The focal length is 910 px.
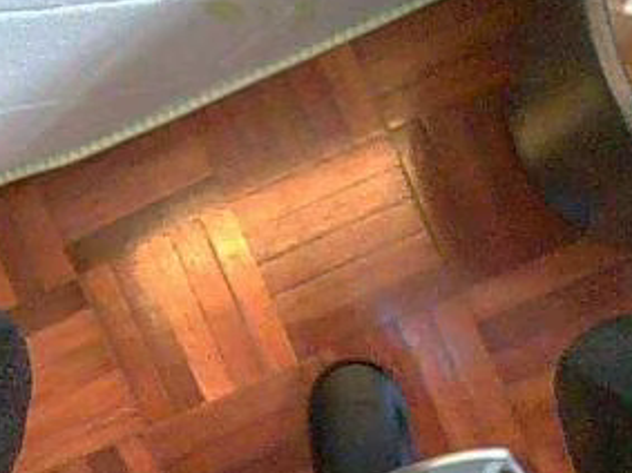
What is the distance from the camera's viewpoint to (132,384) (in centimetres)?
64.9

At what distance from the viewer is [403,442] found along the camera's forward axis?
0.60m

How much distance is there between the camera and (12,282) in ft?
2.14

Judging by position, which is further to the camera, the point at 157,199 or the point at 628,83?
the point at 157,199

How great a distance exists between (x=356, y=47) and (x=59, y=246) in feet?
0.84

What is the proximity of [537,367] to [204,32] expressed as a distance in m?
0.33

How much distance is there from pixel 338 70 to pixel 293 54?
0.111ft

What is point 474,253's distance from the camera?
2.126 feet

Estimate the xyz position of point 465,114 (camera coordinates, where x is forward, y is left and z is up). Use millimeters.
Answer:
(651, -102, 83)

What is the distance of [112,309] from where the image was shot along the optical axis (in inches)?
25.61

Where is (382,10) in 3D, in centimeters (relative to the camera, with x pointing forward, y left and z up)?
(64.0, -4.4, 15.3)

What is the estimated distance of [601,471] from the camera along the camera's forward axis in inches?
3.75

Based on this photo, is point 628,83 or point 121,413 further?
point 121,413

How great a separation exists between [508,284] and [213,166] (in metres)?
0.22

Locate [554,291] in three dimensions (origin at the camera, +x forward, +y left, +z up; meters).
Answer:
(0.646, -0.164, -0.039)

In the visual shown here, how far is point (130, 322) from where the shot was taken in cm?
65.0

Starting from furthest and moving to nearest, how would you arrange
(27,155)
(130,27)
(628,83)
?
(27,155)
(130,27)
(628,83)

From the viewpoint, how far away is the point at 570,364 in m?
0.10

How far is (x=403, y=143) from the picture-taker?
25.72 inches

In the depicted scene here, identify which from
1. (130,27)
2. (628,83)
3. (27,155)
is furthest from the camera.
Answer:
(27,155)

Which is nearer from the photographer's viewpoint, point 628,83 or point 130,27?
point 628,83

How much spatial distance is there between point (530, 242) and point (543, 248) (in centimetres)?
1.0

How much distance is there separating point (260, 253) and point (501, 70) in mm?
209
